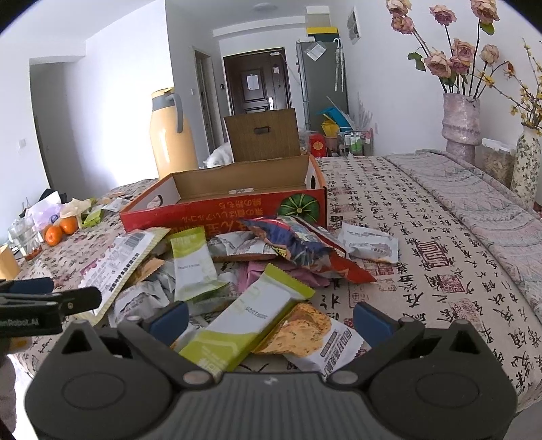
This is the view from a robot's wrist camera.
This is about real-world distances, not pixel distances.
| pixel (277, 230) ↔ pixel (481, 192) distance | 0.50 m |
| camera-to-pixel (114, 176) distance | 2.95 m |
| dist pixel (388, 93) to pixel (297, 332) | 1.76 m |
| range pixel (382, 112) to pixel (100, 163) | 3.52 m |
